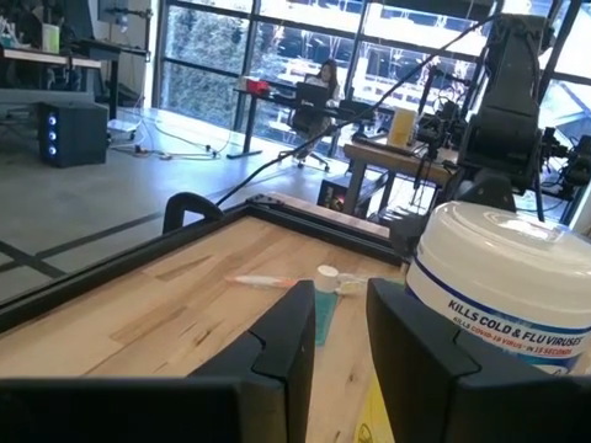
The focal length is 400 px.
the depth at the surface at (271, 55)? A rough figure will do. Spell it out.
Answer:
sixteen feet
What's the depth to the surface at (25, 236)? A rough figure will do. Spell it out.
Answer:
seven feet
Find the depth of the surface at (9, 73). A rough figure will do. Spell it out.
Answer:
ten feet
